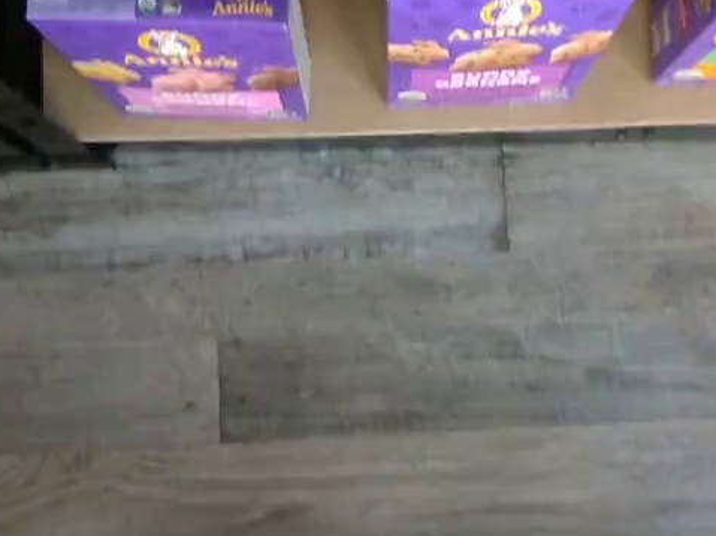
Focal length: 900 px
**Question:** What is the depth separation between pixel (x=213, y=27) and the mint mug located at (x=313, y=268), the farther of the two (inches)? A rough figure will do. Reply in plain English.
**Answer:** I don't see the mint mug anywhere in the frame.

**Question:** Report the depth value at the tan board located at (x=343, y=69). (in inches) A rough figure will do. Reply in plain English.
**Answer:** It's 27 in away.

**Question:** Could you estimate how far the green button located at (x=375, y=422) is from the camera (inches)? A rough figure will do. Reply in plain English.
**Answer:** I don't see any green button in this image.

